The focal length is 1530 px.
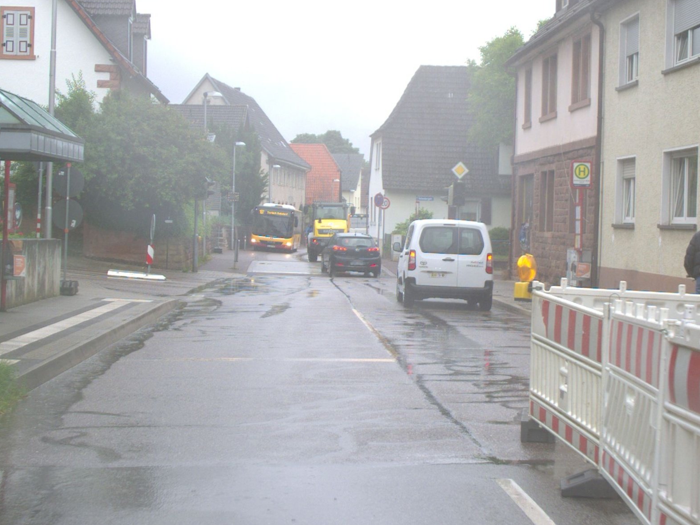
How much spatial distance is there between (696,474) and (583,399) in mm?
3327

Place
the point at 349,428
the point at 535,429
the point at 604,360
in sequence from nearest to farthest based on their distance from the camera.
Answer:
1. the point at 604,360
2. the point at 535,429
3. the point at 349,428

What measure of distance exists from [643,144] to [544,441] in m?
21.2

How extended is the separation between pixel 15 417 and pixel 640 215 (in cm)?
2180

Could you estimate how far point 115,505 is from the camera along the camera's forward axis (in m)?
8.75

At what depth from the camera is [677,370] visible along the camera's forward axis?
6.68 metres

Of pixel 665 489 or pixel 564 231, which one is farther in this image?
pixel 564 231

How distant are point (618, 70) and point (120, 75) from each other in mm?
19869

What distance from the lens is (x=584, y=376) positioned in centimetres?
978

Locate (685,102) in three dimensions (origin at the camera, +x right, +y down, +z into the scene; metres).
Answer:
(6.16, -2.92, 28.19)

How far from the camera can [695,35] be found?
28.5m

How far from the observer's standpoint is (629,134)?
32.8 metres

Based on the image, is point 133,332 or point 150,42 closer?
point 133,332

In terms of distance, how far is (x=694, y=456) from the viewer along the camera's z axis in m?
6.44

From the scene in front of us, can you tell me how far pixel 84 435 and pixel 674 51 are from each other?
1991cm

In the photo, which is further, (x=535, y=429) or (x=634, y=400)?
(x=535, y=429)

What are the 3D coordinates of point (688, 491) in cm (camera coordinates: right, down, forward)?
(141, 95, 640)

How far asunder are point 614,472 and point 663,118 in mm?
21687

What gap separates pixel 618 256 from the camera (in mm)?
33660

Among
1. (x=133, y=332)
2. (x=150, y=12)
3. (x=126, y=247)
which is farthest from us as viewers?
(x=150, y=12)

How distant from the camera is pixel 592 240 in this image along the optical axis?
34216 mm

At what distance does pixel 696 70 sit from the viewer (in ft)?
89.9

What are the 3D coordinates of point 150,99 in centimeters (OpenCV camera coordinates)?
(-601, -489, 4613)
